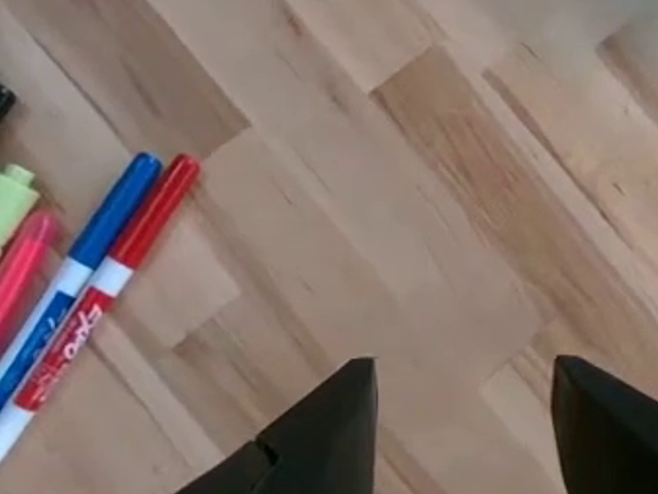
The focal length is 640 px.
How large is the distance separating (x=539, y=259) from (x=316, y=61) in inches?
4.88

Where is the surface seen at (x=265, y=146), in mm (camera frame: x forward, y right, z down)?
(264, -25, -40)

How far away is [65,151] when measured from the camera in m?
0.263

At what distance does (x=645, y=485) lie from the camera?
67mm

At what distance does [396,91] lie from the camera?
0.878ft

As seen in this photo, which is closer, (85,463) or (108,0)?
(85,463)

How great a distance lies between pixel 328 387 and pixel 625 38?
0.250 meters

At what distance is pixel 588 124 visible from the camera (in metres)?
0.266

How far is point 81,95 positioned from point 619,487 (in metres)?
0.251

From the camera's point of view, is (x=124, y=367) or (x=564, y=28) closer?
(x=124, y=367)

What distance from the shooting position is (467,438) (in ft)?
0.804

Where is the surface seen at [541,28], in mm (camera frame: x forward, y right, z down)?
(273, 93, -96)

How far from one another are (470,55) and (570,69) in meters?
0.045

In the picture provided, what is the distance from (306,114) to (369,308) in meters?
0.083

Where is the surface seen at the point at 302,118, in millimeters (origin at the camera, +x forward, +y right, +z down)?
(266, -10, -52)

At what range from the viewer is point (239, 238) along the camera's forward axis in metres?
0.258

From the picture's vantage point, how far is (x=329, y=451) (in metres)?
0.071

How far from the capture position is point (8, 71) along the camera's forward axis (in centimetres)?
26.8

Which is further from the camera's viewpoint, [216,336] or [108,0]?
[108,0]

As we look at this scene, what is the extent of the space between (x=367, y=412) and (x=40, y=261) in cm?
19.9

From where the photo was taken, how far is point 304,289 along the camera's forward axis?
0.254 meters
